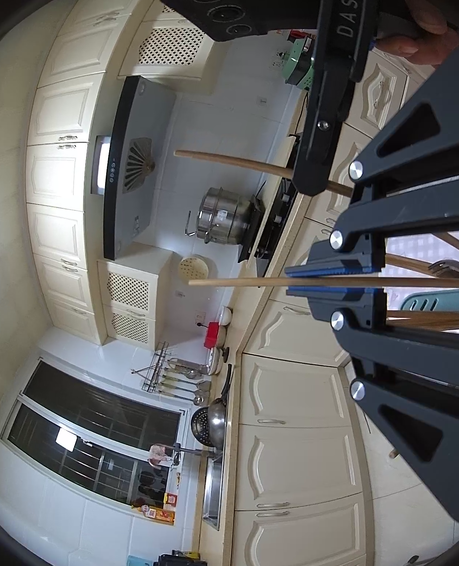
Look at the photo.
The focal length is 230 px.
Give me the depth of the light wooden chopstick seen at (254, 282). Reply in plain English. Close to 14.2 cm.
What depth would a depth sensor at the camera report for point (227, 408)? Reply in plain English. The depth is 102.0 cm.
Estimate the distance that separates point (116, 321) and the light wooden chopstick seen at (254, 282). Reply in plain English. It comes to 170.8 cm.
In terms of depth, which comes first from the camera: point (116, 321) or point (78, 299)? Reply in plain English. Point (78, 299) is nearer the lens.
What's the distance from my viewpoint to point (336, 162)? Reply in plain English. Around 65.7 cm.
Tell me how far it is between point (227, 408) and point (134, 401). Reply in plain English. Estimated: 85.4 cm.
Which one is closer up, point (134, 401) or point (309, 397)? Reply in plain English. That would be point (309, 397).
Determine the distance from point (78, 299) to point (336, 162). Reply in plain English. Just about 168.6 cm.
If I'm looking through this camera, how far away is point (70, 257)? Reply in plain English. Roughly 112.7 cm from the viewpoint.
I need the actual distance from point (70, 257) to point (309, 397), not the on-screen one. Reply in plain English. About 162.8 cm.
